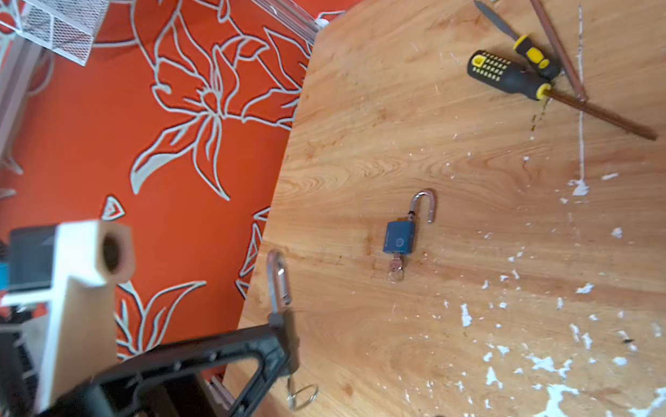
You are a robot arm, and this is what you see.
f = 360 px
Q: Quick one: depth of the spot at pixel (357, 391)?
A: Estimated at 411 millimeters.
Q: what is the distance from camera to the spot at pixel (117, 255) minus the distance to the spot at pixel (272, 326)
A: 29 millimeters behind.
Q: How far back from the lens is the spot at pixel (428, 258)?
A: I'd estimate 389 millimeters.
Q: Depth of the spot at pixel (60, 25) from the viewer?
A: Depth: 502 millimeters.
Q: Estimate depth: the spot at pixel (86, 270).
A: I'd say 180 millimeters.
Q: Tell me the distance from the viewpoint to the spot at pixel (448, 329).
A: Around 343 millimeters.
